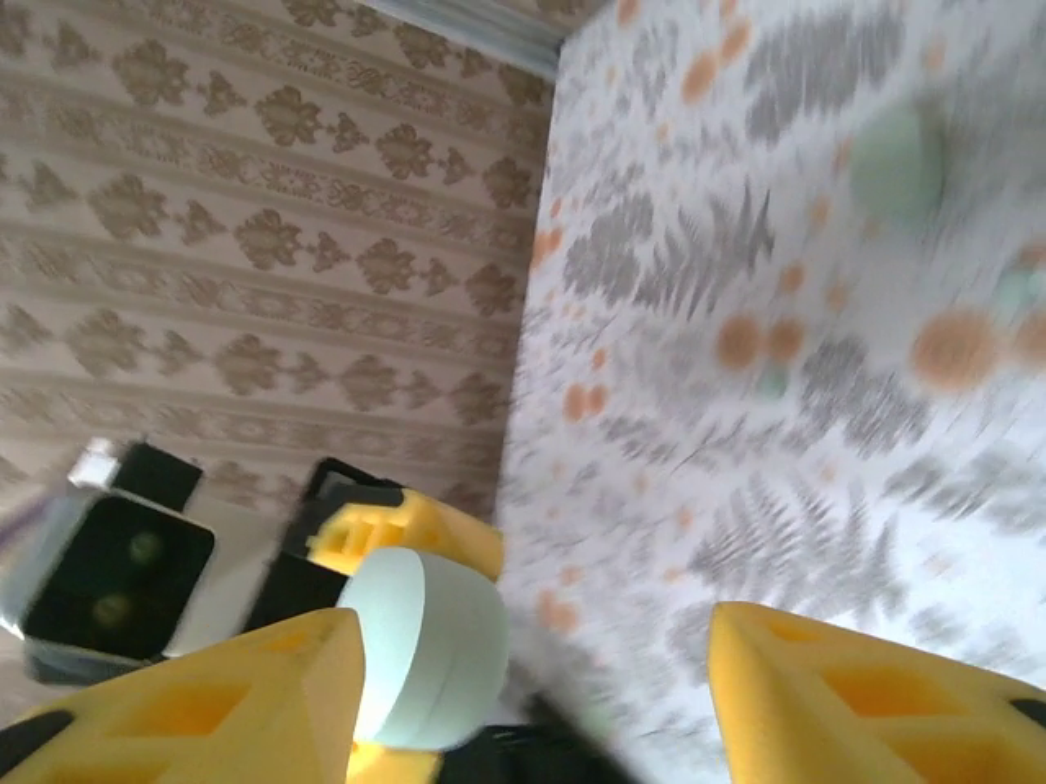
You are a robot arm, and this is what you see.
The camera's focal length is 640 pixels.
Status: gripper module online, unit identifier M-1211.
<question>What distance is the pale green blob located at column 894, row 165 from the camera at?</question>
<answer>32.3 cm.</answer>
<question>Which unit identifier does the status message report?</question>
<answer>The reported unit identifier is M-1211.</answer>
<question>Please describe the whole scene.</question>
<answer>A white surface printed with grey leaves and orange and green dots fills the right side, and a beige and brown patterned wall fills the upper left. Yellow gripper fingers reach in from the bottom edge. At the lower left are black and yellow mechanical parts and a pale, rounded object.</answer>
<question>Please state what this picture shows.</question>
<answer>The picture shows yellow gripper fingers above a white surface with a leaf and dot print, with a pale rounded object and a patterned wall to the left.</answer>
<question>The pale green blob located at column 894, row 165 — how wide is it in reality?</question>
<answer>4.7 cm.</answer>
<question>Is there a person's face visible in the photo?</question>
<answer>No, there is not.</answer>
